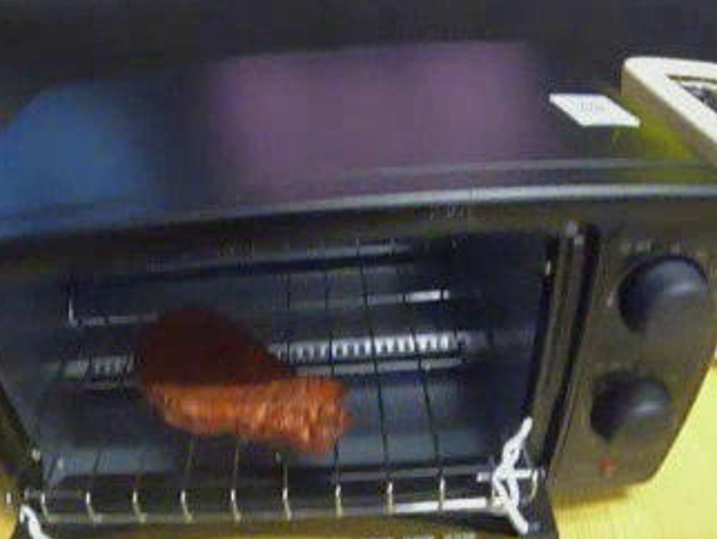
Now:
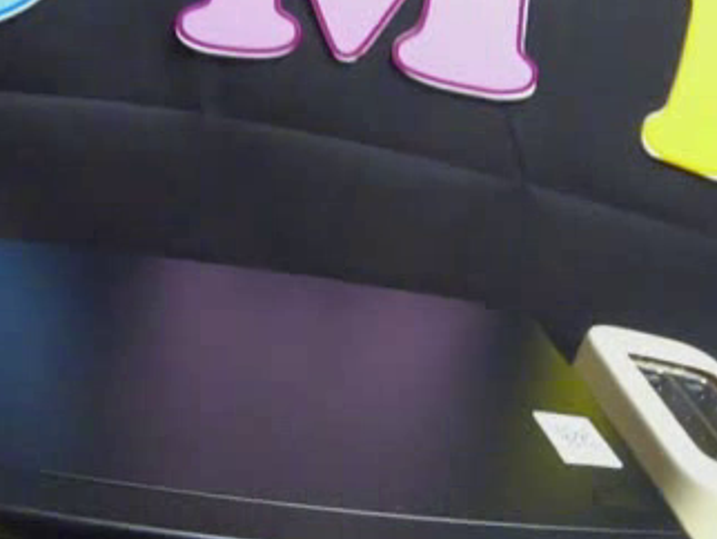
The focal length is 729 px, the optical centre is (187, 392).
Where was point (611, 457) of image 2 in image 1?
[630, 121]
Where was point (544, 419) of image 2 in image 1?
[560, 99]
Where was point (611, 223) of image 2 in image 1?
out of view
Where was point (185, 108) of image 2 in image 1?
out of view
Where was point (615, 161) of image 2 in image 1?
out of view
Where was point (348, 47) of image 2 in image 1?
out of view
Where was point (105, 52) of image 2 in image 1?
out of view
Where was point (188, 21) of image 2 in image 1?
out of view
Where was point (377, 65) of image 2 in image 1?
out of view
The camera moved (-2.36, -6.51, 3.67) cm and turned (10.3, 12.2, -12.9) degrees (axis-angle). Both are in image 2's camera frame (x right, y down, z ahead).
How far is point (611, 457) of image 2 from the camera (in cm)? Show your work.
Same point in image 1: (630, 121)
Lens distortion: too large to triangulate
Depth ≈ 25.2 cm
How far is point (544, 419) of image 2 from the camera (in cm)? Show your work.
Same point in image 1: (560, 99)
Lens distortion: too large to triangulate
Depth ≈ 27.4 cm
